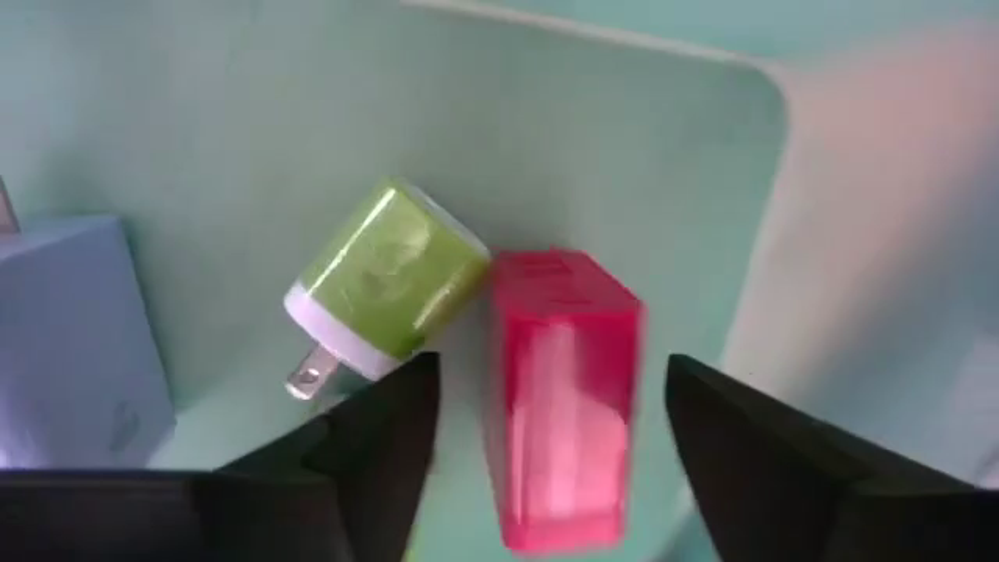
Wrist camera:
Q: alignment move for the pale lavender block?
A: It needs 9.1 cm to the left and 1.5 cm up.
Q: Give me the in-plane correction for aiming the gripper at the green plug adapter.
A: Shift 3.4 cm to the left and 2.1 cm up.
